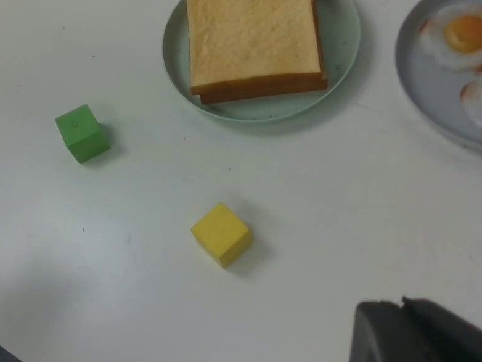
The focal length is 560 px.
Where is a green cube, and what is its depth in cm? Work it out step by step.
Position in the image: (81, 133)
Opposite edges: (71, 110), (95, 156)
Apparent size = sqrt((95 - 71)^2 + (156 - 110)^2) = 52 px
Actual size ≈ 4.9 cm
Depth = focal length * actual size / apparent size = 560 * 4.9 / 52 = 52.8 cm
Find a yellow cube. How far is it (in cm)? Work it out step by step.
Position in the image: (221, 234)
Opposite edges: (205, 215), (241, 254)
Apparent size = sqrt((241 - 205)^2 + (254 - 215)^2) = 53 px
Actual size ≈ 4.5 cm
Depth = focal length * actual size / apparent size = 560 * 4.5 / 53 = 47.5 cm
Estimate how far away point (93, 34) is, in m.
0.603
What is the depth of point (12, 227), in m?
0.533
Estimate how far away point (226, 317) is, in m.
0.461
